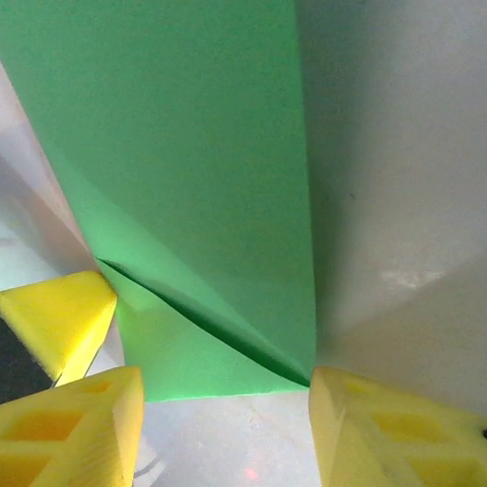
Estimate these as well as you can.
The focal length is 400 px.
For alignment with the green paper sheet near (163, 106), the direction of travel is left.
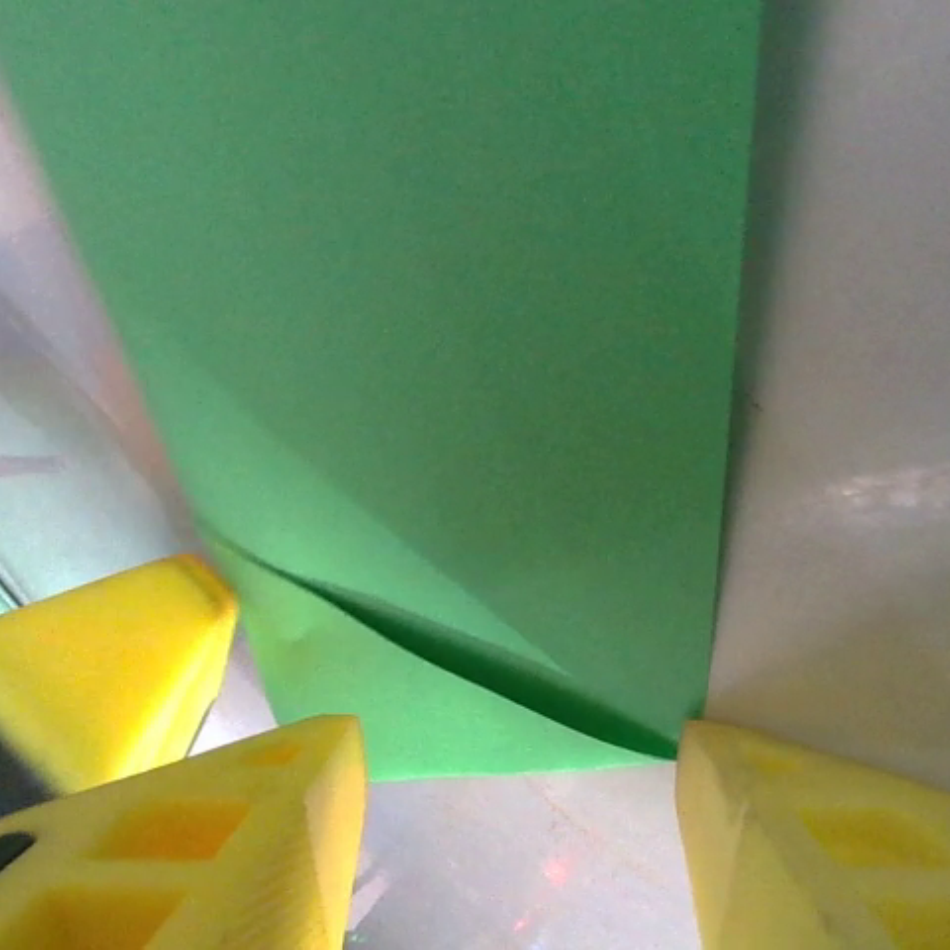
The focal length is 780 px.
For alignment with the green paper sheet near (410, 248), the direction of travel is left.
